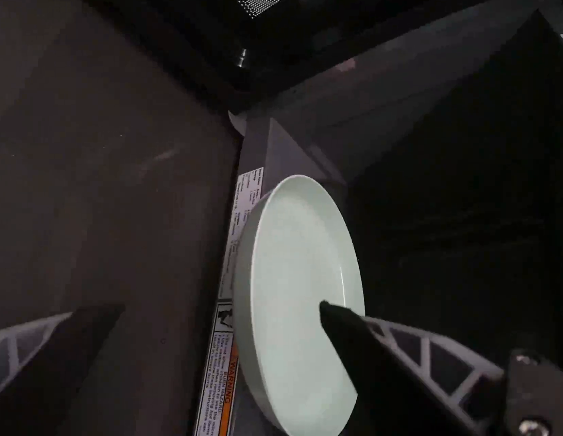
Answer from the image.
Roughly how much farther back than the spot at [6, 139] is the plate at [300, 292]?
About 113 mm further away.
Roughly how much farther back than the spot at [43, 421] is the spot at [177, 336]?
About 155 mm further away.
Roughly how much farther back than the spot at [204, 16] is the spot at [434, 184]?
About 164 mm further away.
